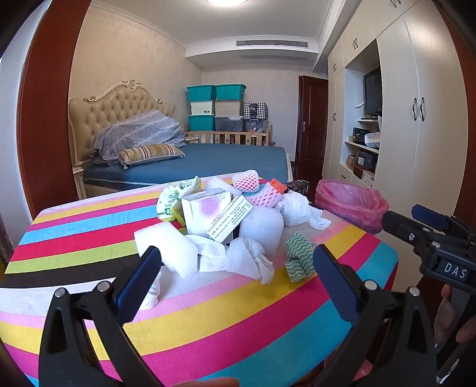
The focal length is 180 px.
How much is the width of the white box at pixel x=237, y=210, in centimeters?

2.8 cm

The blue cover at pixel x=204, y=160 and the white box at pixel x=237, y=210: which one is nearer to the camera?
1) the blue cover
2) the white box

2

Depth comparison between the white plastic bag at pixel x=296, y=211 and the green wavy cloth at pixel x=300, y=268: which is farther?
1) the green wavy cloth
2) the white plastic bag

2

